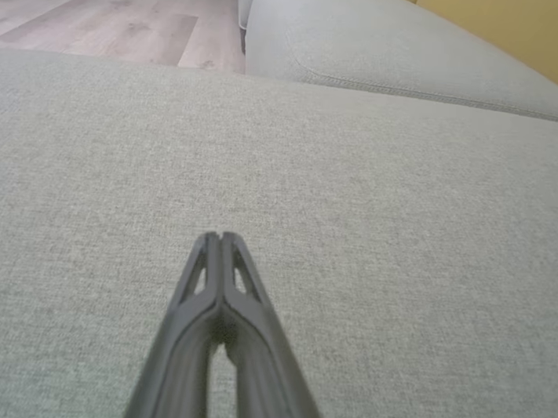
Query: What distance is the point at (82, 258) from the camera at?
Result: 16.3 cm
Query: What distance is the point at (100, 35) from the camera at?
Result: 158.9 cm
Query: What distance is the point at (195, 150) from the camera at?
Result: 24.7 cm
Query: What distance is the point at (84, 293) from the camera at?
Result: 15.1 cm
